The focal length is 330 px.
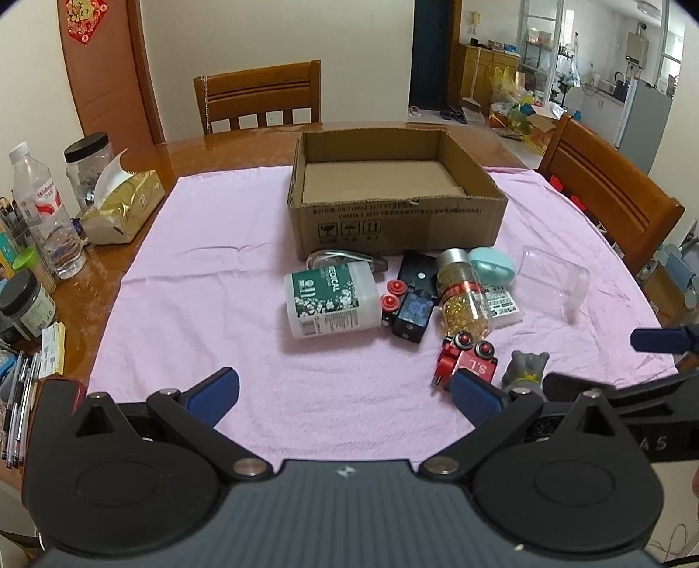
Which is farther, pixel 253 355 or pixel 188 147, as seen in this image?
pixel 188 147

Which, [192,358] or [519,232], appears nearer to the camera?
[192,358]

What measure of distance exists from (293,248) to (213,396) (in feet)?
0.95

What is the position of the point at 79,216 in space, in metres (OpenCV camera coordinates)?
(-0.536, -0.155, 0.479)

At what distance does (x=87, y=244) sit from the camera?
414mm

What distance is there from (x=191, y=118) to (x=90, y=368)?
87.07 inches

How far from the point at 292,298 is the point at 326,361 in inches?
2.52

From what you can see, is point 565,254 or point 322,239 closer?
point 322,239

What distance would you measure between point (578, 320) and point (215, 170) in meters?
0.63

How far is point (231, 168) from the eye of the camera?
546 mm

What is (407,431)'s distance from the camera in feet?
0.79

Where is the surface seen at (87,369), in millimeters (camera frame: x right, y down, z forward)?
(-283, 84, 267)

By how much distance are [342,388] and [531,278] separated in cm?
26.6

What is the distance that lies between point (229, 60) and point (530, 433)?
230.3 cm

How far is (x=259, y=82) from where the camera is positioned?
0.80 metres

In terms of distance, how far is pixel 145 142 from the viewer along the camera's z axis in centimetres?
173.7

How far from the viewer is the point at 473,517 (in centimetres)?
4.3

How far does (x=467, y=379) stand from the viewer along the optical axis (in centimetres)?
12.4

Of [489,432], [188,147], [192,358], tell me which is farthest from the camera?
[188,147]

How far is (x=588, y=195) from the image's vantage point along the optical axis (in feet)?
1.73

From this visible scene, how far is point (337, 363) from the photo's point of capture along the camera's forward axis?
0.28 m

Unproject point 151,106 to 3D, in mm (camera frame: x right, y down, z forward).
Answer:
(-1318, -1272, 1650)

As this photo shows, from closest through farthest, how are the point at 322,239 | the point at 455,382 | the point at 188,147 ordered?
the point at 455,382, the point at 322,239, the point at 188,147
